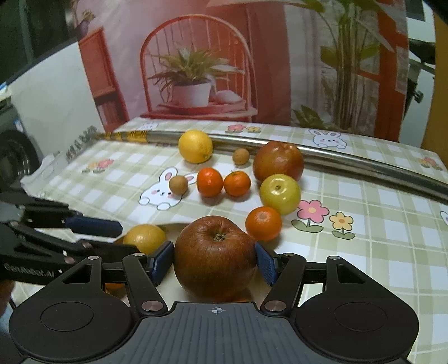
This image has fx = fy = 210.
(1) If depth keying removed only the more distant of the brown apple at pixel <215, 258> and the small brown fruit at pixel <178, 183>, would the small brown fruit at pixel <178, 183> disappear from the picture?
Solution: yes
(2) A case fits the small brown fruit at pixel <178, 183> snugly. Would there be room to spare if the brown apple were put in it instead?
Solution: no
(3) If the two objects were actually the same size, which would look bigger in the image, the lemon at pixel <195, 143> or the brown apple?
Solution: the brown apple
